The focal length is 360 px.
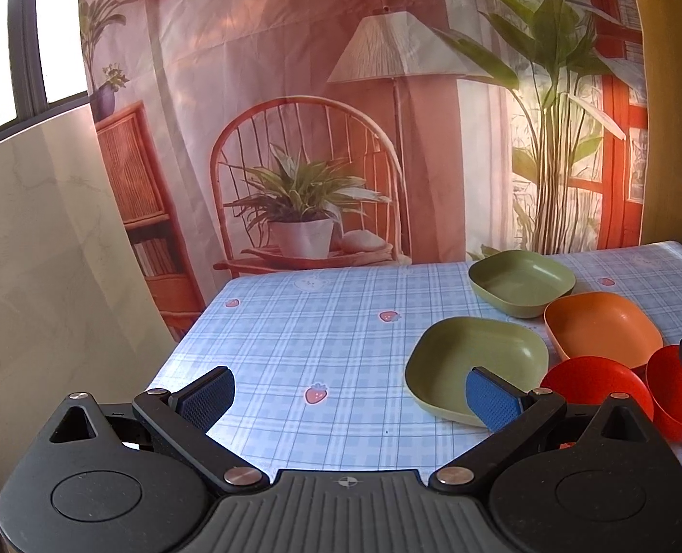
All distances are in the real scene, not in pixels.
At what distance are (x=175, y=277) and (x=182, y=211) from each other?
0.628 ft

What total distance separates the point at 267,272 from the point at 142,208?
0.358 m

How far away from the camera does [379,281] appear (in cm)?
57.0

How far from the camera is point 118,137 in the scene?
686mm

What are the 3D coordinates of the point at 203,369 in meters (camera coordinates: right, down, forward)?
(-0.185, 0.123, 0.448)

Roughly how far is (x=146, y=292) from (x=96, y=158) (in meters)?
0.458

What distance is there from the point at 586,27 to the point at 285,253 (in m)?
0.744

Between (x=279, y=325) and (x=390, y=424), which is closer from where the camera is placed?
(x=390, y=424)

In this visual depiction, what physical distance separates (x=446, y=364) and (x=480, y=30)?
52.0 centimetres

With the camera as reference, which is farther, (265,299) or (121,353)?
(121,353)

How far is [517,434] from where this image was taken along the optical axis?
7.0 cm

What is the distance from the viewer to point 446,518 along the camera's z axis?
0.155 ft

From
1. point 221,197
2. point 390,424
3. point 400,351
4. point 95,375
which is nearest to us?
point 390,424

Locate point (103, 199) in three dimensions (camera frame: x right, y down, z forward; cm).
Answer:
(-69.1, -22.6, 86.6)

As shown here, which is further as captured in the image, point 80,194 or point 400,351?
point 80,194

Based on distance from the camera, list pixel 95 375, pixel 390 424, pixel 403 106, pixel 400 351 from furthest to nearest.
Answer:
pixel 95 375 > pixel 403 106 > pixel 400 351 > pixel 390 424

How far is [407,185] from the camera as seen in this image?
2.071 feet

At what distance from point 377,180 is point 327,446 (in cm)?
47.1

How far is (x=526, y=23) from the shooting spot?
0.425 m

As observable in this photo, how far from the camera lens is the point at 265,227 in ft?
2.422

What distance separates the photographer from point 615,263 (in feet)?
1.584

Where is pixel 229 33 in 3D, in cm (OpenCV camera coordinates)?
(-20.8, -45.1, 53.4)

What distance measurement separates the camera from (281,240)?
0.742 meters
